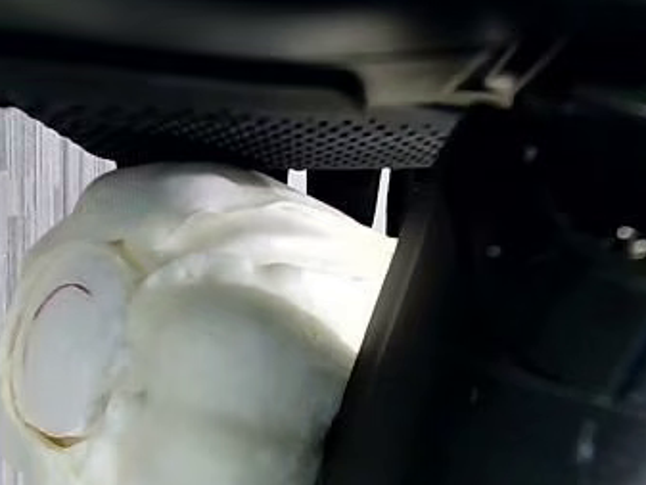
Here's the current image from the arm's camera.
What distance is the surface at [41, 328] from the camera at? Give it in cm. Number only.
8.7
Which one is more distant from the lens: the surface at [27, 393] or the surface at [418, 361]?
surface at [27, 393]
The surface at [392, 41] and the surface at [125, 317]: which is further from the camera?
surface at [125, 317]
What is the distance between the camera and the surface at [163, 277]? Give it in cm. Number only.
8.0
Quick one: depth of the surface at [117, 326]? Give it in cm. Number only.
8.0
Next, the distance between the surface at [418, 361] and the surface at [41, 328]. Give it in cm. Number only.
6.0
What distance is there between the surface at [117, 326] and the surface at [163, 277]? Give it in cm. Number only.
1.0
